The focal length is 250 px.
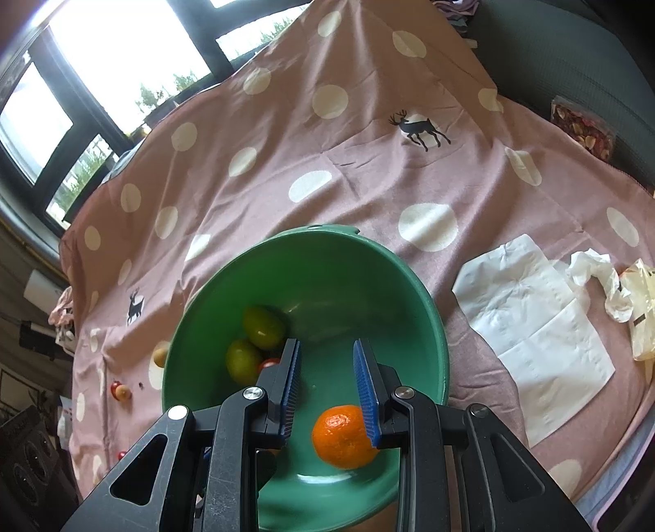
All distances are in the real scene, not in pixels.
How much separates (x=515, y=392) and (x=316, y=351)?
166 mm

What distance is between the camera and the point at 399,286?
15.0cm

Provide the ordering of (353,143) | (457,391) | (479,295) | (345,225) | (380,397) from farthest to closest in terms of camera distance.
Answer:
1. (353,143)
2. (345,225)
3. (479,295)
4. (457,391)
5. (380,397)

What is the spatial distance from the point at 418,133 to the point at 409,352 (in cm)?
31.7

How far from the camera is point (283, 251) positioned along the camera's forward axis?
19.7cm

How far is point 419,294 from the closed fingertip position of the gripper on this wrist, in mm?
56

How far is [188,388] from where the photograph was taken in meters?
0.174

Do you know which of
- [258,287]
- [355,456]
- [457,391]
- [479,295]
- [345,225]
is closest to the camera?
[355,456]

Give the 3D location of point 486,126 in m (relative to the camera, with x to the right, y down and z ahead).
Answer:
(0.257, -0.249, 0.290)

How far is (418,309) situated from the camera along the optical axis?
0.440ft

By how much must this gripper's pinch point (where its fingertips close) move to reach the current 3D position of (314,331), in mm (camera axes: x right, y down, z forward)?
(-12, 8, 91)

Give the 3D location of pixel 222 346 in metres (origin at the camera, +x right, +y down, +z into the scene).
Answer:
(-0.097, 0.061, 0.215)

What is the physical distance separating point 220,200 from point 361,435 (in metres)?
0.408

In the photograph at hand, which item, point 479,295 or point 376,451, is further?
point 479,295

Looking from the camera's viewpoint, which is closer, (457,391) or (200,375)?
(457,391)

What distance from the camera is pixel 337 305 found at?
215mm

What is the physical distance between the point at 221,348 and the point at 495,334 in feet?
0.776

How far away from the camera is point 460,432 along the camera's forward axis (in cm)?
6.0

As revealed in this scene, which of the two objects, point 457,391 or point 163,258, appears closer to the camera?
point 457,391

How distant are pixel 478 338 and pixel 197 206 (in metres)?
0.473

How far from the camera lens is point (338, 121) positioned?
0.369 m

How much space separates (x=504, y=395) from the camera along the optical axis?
0.134 m

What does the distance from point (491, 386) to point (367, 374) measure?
12.4 cm

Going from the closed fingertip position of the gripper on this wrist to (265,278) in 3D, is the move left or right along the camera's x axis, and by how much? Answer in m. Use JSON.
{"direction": "left", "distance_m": 0.054}

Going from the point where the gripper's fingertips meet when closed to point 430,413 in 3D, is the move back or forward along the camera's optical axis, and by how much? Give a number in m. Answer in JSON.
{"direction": "back", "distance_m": 0.065}

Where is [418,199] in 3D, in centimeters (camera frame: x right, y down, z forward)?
(10.4, -9.2, 26.4)

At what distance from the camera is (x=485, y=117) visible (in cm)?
29.0
